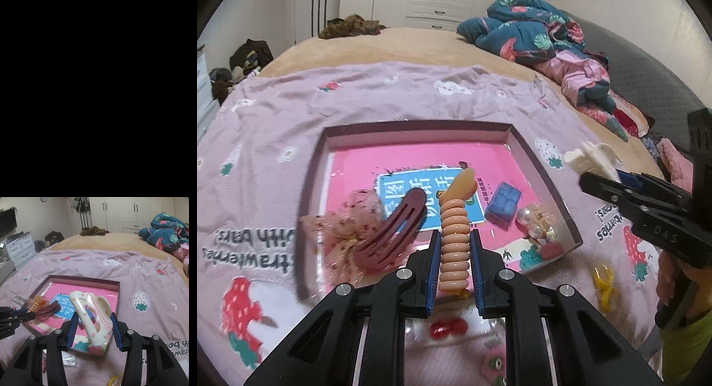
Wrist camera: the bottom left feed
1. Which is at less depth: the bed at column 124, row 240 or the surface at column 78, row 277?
The surface at column 78, row 277
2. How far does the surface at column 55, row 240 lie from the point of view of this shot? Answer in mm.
1750 mm
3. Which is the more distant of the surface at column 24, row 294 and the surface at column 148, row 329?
The surface at column 24, row 294
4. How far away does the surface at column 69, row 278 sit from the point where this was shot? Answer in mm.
341 mm
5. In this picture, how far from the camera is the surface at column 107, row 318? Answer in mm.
98 mm
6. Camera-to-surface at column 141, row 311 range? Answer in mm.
226 mm
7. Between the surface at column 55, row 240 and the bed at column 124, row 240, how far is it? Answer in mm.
1710 mm
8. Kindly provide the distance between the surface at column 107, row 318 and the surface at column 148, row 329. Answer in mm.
168 mm
